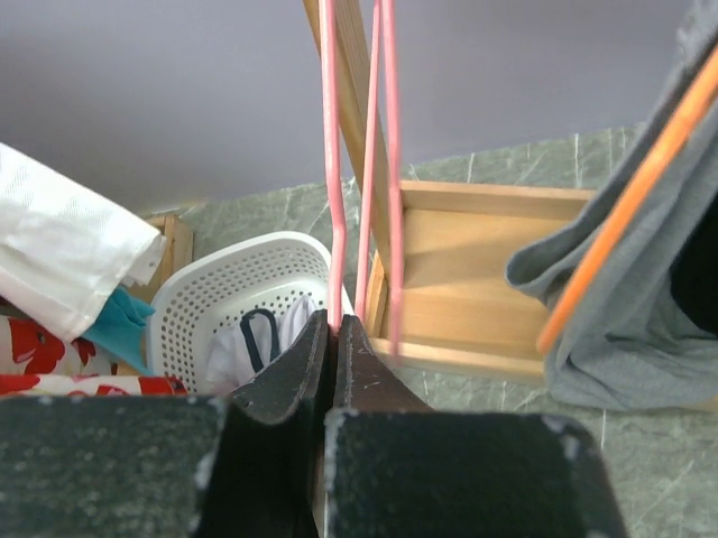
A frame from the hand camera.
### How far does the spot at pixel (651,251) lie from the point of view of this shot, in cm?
Close to 27.3 cm.

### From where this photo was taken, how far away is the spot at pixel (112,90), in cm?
Depth: 51.2 cm.

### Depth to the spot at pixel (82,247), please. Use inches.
Maybe 10.2 in.

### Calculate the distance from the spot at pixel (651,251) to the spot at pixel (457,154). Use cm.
Around 42.0 cm.

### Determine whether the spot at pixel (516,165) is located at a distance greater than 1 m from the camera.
no

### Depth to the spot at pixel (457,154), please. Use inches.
It's about 25.9 in away.

